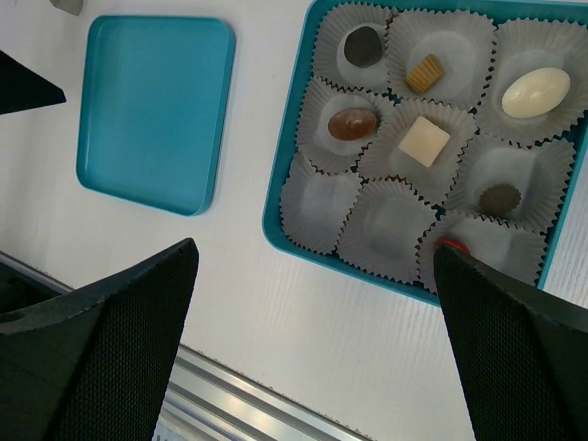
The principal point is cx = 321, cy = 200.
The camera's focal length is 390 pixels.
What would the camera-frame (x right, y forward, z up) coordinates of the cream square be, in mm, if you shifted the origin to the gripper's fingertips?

(75, 124, 60)

